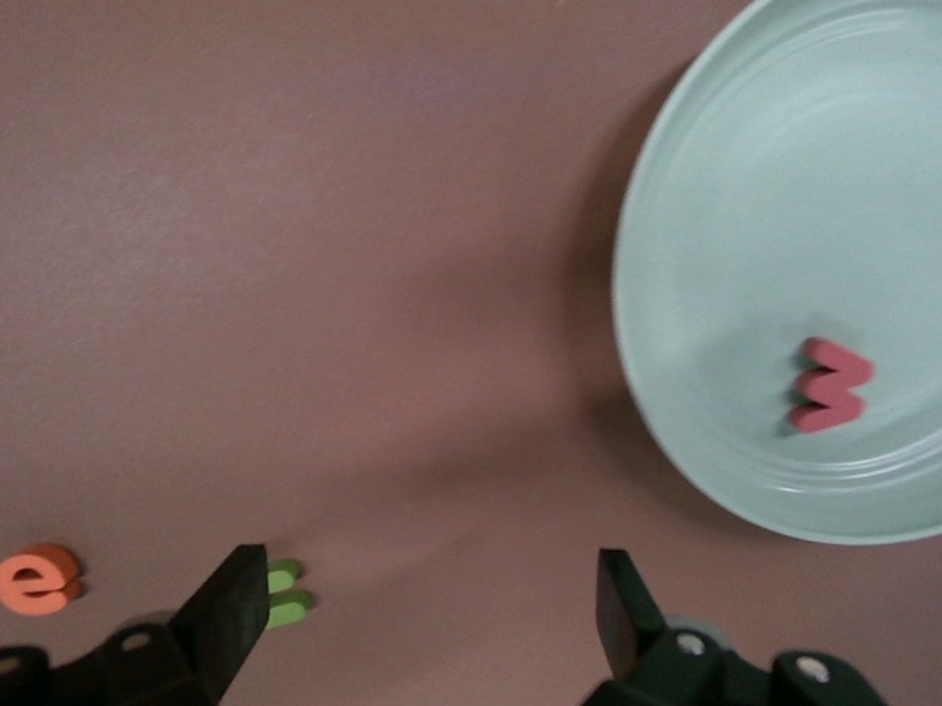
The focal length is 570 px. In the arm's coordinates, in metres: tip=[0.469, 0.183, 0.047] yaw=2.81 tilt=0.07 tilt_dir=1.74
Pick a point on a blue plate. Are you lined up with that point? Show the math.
Blue plate: at (780, 224)
Where the gripper would land: (439, 486)
Offset right in the picture ≈ 0.123 m
Offset up in the picture ≈ 0.096 m
Picture right, in the arm's axes = (cos(yaw), sin(yaw)) = (cos(2.81), sin(2.81)) = (-0.946, 0.326)
Picture up, in the arm's axes = (-sin(yaw), cos(yaw)) = (-0.326, -0.946)
Move = offset right * picture right + offset up * picture up = 0.123 * (-0.946, 0.326) + 0.096 * (-0.326, -0.946) = (-0.148, -0.051) m
New position = tip + move = (0.469, 0.183) + (-0.148, -0.051) = (0.321, 0.132) m
Distance to move = sqrt((-0.148)^2 + (-0.051)^2) = 0.157 m
Lined up (within 0.02 m)? 0.157 >= 0.02, so no
